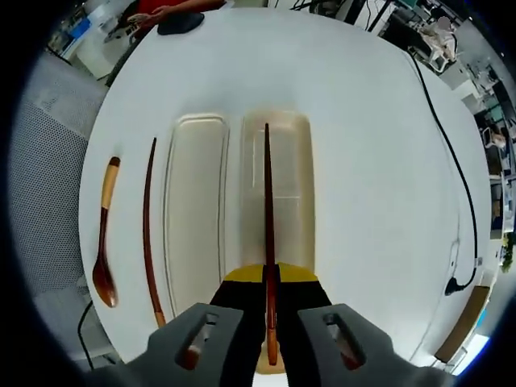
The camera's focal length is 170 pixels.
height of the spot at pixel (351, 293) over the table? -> 0.000 m
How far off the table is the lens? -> 0.136 m
